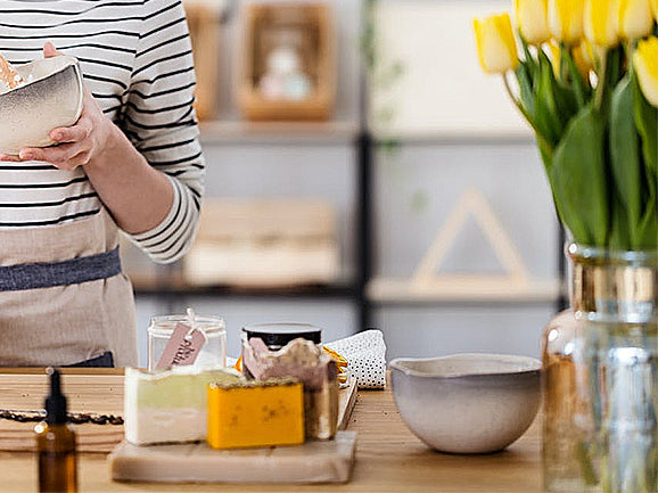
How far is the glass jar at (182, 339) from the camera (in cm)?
195.9
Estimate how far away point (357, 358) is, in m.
2.07
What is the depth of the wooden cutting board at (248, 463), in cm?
167.4
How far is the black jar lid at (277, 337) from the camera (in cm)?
194.6
